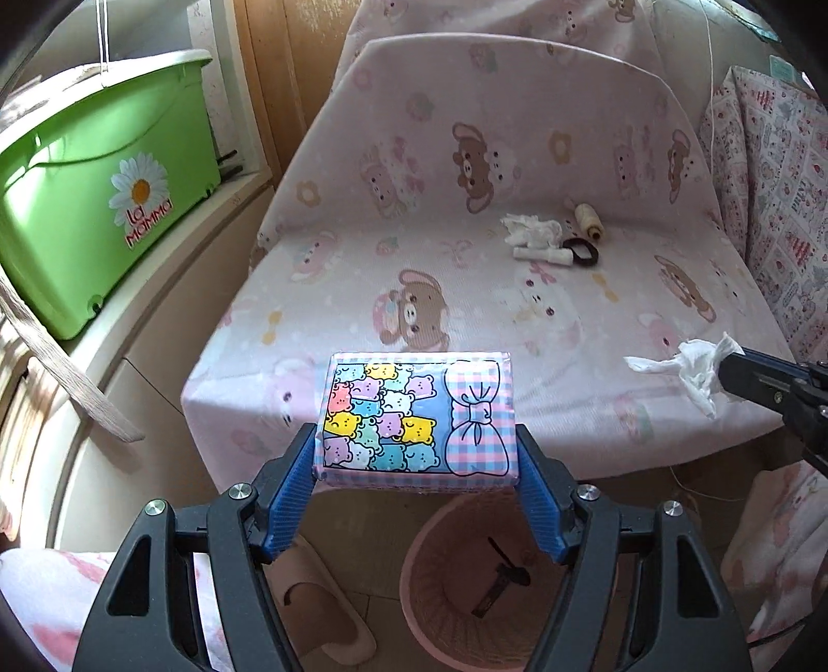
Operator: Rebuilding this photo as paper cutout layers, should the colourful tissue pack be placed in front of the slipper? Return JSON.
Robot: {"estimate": "yes"}
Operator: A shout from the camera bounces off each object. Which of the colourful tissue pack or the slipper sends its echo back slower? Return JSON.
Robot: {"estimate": "the slipper"}
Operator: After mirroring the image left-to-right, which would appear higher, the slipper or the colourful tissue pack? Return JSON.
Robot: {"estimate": "the colourful tissue pack"}
